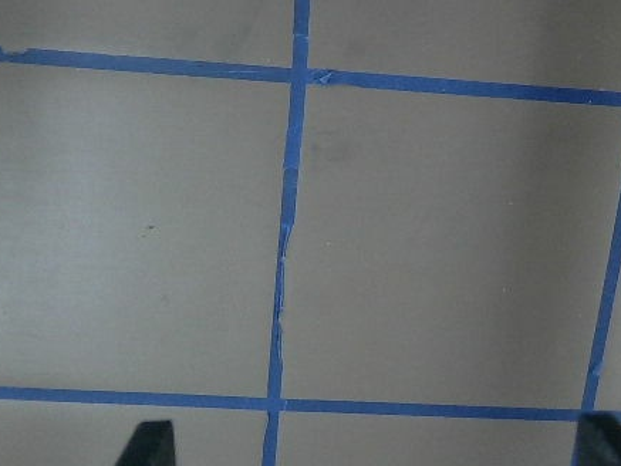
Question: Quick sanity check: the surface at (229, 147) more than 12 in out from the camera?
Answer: yes

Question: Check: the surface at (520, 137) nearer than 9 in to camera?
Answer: no

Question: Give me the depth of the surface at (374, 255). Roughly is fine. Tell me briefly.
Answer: It's 18 in away.

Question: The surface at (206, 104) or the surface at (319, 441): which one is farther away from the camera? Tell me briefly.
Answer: The more distant is the surface at (319, 441).

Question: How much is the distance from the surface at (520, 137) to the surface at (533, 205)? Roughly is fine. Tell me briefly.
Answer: Approximately 2 in.

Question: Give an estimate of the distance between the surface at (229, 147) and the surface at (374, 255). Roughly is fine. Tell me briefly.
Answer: My estimate is 5 in.

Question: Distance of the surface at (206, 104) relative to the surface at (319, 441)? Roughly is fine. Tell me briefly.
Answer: Best guess: 10 in.

